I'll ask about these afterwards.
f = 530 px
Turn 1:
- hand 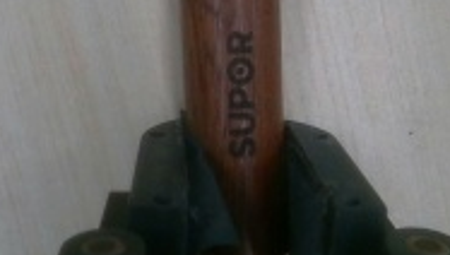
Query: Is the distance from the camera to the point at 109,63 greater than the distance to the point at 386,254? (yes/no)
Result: yes
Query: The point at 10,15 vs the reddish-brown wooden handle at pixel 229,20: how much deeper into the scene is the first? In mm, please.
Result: Roughly 24 mm.
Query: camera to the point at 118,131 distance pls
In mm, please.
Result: It's about 113 mm away.
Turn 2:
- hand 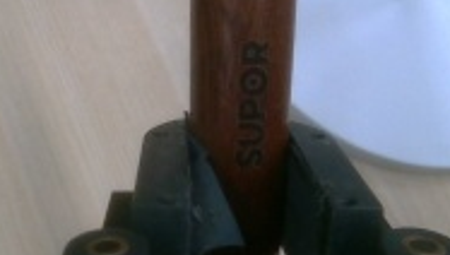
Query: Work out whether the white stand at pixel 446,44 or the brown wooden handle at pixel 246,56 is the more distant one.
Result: The white stand is farther.
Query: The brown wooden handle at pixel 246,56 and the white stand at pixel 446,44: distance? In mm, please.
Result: Roughly 221 mm in a straight line.
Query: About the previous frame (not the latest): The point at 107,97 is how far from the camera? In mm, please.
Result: Maybe 111 mm.
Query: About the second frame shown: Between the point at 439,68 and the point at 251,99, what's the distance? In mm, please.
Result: Close to 211 mm.
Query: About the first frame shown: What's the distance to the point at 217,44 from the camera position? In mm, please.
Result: Around 83 mm.
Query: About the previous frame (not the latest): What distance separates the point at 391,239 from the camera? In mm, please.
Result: It's 72 mm away.
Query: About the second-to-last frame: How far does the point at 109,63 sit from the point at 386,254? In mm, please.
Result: 67 mm
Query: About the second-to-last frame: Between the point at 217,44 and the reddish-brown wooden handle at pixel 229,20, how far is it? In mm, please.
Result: 4 mm or so.
